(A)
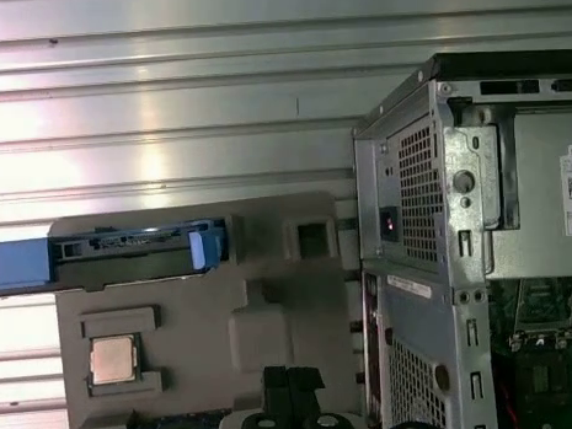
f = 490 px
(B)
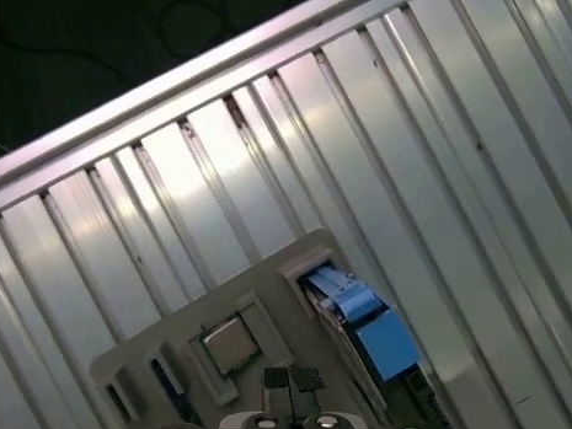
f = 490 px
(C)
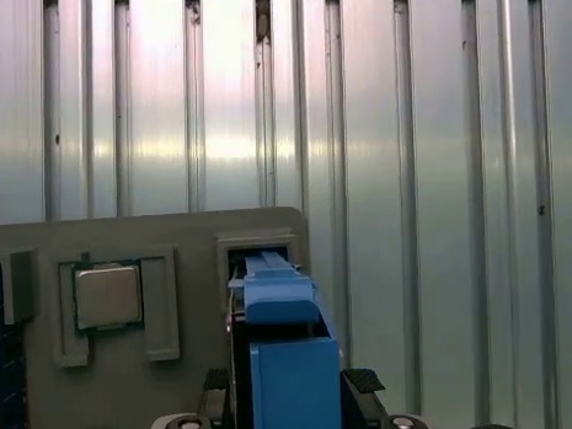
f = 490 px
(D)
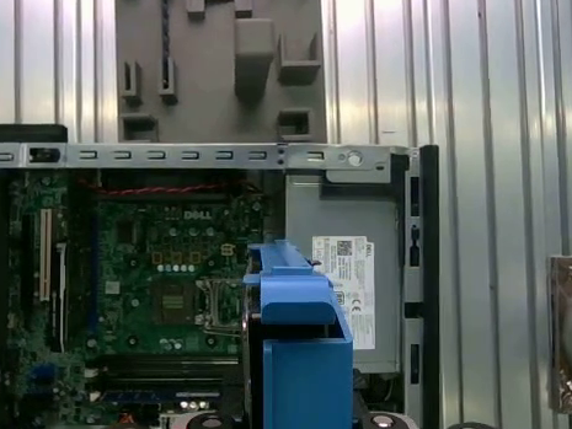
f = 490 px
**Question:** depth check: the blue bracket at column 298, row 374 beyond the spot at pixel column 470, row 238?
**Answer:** Nope.

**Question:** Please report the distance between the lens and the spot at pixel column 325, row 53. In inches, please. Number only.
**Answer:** 19.8

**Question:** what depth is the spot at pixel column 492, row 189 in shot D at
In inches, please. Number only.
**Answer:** 20.4

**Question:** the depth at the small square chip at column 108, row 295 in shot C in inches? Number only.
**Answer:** 9.8

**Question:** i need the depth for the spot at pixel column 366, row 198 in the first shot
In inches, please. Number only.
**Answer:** 14.7

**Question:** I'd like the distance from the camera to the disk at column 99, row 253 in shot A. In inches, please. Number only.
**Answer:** 8.6

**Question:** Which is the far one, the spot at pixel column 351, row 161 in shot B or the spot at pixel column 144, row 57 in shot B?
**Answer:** spot at pixel column 144, row 57 in shot B

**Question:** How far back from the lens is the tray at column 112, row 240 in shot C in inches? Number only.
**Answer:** 10.1

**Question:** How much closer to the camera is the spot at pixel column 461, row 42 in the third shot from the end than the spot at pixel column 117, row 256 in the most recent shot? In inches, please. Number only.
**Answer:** 2.5

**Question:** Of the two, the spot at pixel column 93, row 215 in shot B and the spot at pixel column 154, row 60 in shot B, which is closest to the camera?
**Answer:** spot at pixel column 93, row 215 in shot B

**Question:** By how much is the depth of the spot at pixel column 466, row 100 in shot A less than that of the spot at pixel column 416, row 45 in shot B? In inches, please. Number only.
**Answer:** 6.9

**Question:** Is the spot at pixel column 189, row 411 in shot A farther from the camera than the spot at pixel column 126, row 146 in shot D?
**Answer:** Yep.

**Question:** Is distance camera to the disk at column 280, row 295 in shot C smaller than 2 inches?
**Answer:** Nope.

